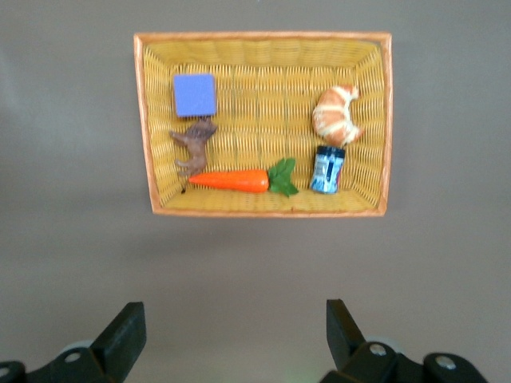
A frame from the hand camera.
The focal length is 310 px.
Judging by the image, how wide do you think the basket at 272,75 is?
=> Close to 0.396 metres.
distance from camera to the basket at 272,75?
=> Approximately 0.530 metres.
